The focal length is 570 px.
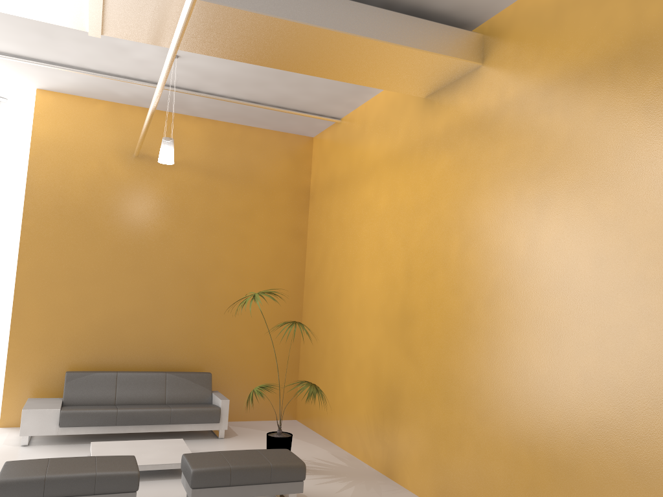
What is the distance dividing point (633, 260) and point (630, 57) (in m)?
1.35

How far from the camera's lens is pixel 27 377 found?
24.7 feet

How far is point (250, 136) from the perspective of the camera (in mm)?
8927

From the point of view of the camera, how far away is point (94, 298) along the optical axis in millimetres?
7905

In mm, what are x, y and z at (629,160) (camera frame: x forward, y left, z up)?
(3732, -1934, 570)

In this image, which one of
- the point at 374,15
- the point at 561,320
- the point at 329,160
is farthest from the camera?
the point at 329,160

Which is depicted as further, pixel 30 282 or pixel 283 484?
pixel 30 282

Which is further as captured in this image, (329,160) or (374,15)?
(329,160)

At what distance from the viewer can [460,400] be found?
203 inches

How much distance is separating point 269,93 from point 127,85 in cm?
184

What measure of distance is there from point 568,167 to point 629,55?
0.83 m

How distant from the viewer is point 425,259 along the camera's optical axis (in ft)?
19.3

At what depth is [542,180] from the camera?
4443mm

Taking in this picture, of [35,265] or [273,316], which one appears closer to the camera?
[35,265]

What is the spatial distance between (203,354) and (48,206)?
2968 millimetres

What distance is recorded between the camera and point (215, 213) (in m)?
8.63

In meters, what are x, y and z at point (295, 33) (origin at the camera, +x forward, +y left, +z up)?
(4.79, 0.30, 1.79)

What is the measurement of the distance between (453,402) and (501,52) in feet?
10.4

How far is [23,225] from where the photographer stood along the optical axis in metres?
7.62

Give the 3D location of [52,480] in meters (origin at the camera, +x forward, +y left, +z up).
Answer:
(4.32, 2.10, -1.75)

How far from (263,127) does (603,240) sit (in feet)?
20.2

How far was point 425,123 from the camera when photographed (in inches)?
242

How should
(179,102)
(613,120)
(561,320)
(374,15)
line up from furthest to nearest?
(179,102)
(374,15)
(561,320)
(613,120)
